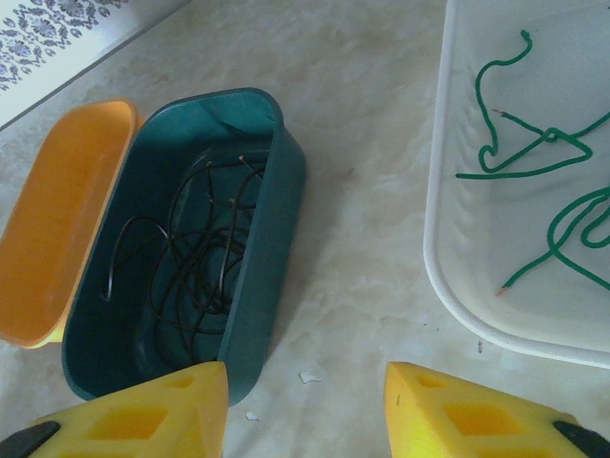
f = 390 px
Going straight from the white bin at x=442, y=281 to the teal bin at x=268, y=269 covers 12 cm.
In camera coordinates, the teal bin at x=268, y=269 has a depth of 27 cm.
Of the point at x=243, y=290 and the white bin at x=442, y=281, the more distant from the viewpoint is the point at x=243, y=290.
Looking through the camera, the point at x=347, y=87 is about 34 cm away.
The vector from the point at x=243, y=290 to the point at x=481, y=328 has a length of 13 cm.
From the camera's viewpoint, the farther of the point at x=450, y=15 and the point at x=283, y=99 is the point at x=283, y=99.
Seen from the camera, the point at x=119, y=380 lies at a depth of 30 cm.
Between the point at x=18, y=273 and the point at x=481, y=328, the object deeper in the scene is the point at x=18, y=273.
